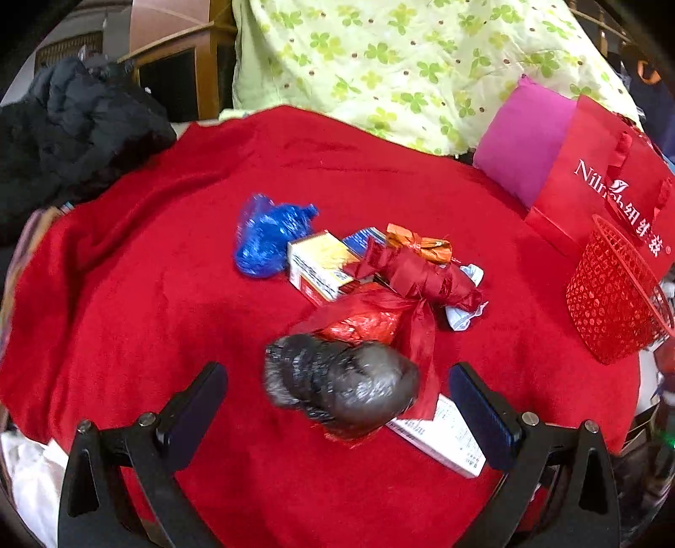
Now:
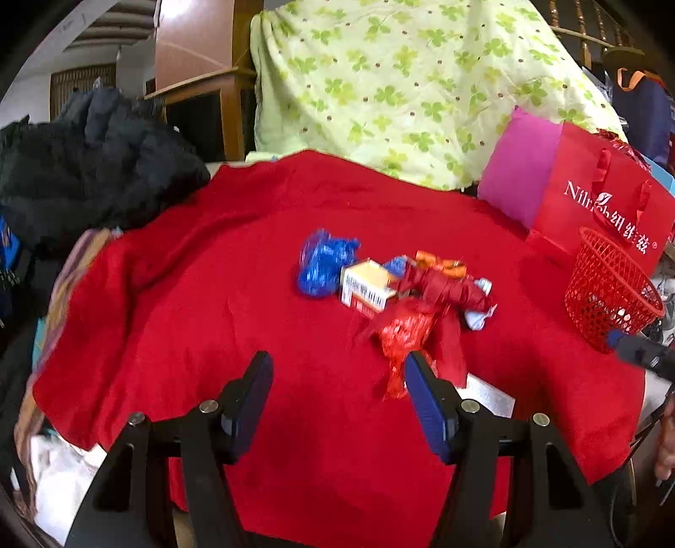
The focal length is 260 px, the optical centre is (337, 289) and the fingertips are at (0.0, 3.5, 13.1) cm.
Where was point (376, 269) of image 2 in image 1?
[333, 246]
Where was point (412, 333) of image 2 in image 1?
[371, 336]
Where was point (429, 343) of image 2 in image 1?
[392, 350]
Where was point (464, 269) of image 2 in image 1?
[449, 251]
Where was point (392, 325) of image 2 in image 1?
[344, 325]
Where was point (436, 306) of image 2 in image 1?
[406, 301]
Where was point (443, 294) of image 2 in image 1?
[417, 286]
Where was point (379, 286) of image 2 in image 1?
[330, 270]
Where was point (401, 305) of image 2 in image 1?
[358, 299]
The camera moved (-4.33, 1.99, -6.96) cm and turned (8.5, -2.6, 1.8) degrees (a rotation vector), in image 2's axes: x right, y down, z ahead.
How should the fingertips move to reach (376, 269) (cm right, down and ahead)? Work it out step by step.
Match in image 1: (333, 246)
Lens distortion: small
Corrected for the turn = (333, 246) rotated by (-8.5, 2.6, -1.8) degrees = (344, 285)
Disparity in x = 344 − 376 = -32 px
Pixels from centre = 344 − 337 = 7 px
Depth = (focal length × move right − pixels from centre × move ahead) / disparity = (260 × (-4.33) − 7 × (-6.96)) / (-32) = (-1125.8 − (-48.72)) / (-32) = -1077.08 / (-32) = 33.7 cm
Right of the camera ≈ 5.2 cm
Down from the camera ≈ -2.5 cm
From the fingertips = (right, down, depth) − fingertips = (5.2, -2.5, 33.7) − (0.0, 3.5, 13.1) = (5.2, -6.0, 20.6) cm
If I closed now, would that point be between the fingertips? no
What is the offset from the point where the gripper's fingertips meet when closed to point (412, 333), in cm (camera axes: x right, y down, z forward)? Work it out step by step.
Match in image 1: (371, 336)
Lens distortion: small
Corrected for the turn = (371, 336) rotated by (-8.5, 2.6, -1.8) degrees = (387, 376)
Disparity in y = 376 − 333 = 43 px
Pixels from centre = 376 − 289 = 87 px
Depth = (focal length × move down − pixels from centre × move ahead) / disparity = (260 × 1.99 − 87 × (-6.96)) / 43 = (517.4 − (-605.52)) / 43 = 1122.92 / 43 = 26.1 cm
Right of the camera ≈ 7.8 cm
Down from the camera ≈ 4.6 cm
From the fingertips = (right, down, depth) − fingertips = (7.8, 4.6, 26.1) − (0.0, 3.5, 13.1) = (7.8, 1.1, 13.0) cm
If I closed now, would that point be between the fingertips? no
